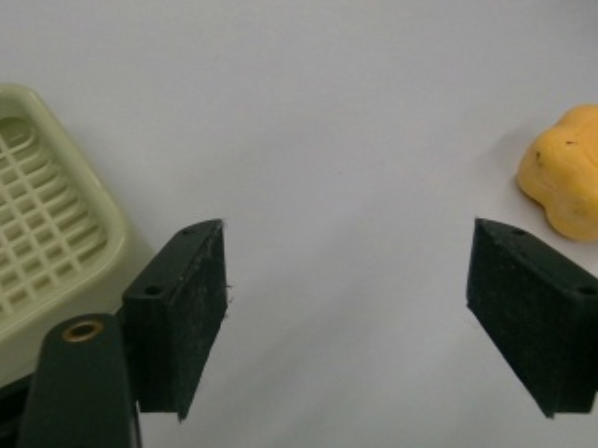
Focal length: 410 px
What depth does the camera see pixel (404,327) at? -> 6.3 inches
What distance separates the dish seen at (4,224) from the camera? -> 6.4 inches
How far does pixel (438,318) lie from the point of view of this shot? -> 6.4 inches
